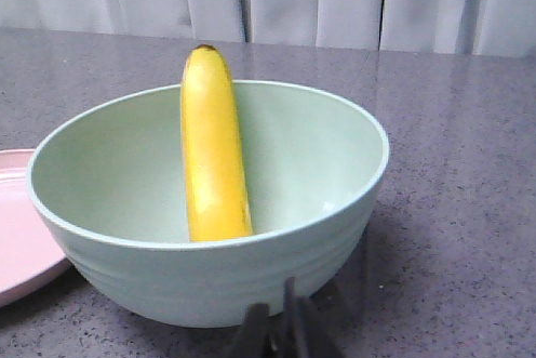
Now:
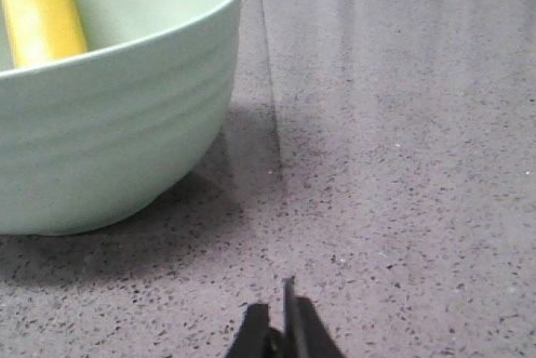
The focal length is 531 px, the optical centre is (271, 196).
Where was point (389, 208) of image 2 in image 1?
[489, 354]
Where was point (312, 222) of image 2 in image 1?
[418, 354]
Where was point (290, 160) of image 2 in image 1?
[399, 276]
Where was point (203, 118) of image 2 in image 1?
[340, 257]
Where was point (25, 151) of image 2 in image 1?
[209, 288]
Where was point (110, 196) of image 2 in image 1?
hidden
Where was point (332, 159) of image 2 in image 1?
[439, 283]
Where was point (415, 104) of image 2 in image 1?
[522, 231]
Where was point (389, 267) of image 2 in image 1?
out of view
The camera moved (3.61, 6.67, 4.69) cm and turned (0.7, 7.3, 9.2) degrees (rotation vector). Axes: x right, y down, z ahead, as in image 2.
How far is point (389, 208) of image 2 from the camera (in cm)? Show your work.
Same point in image 1: (489, 354)
Lens distortion: small
Without the rotation = (489, 354) rotated by (-0.7, -7.3, -9.2) degrees = (436, 324)
Shift in y = 324 - 208 = 116 px
Pixels from centre = 324 - 196 = 128 px
Depth = (focal length · move down - pixels from centre · move ahead) / shift = (531 · 6.67 - 128 · 4.69) / 116 = (3541.77 - 600.32) / 116 = 2941.45 / 116 = 25.4 cm
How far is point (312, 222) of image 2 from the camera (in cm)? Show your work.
Same point in image 1: (418, 354)
Lens distortion: small
Without the rotation = (418, 354) rotated by (-0.7, -7.3, -9.2) degrees = (371, 337)
Shift in y = 337 - 222 = 115 px
Pixels from centre = 337 - 196 = 141 px
Depth = (focal length · move down - pixels from centre · move ahead) / shift = (531 · 6.67 - 141 · 4.69) / 115 = (3541.77 - 661.29) / 115 = 2880.48 / 115 = 25.0 cm
